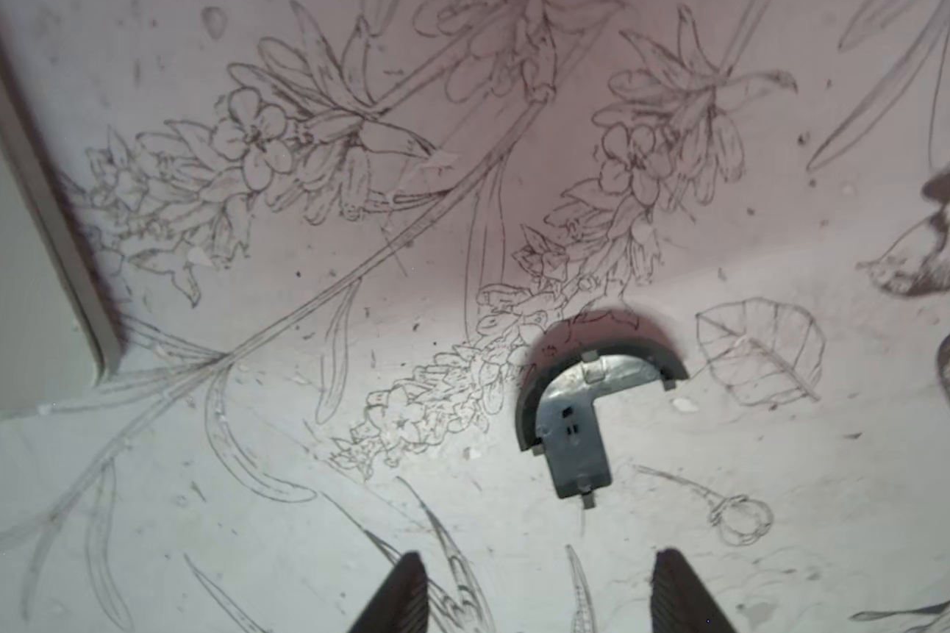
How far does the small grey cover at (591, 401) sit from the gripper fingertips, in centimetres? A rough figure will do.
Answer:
Around 7 cm
